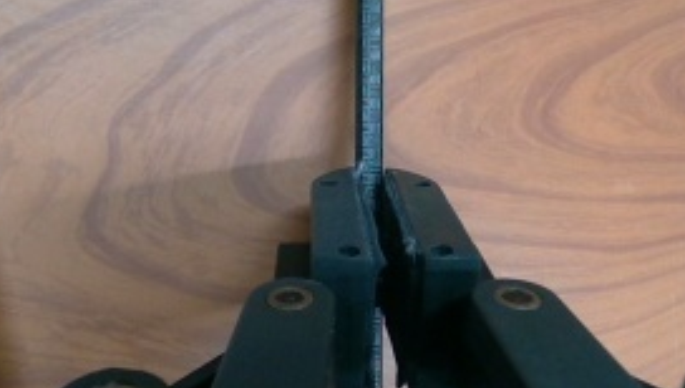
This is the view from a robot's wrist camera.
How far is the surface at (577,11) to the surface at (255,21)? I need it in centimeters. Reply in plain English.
approx 8.4 centimetres
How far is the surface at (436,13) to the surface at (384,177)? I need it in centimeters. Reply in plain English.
approx 4.8 centimetres
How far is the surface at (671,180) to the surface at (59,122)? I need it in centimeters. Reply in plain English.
approx 15.1 centimetres
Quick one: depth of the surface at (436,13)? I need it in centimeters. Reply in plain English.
I'd estimate 12.5 centimetres.
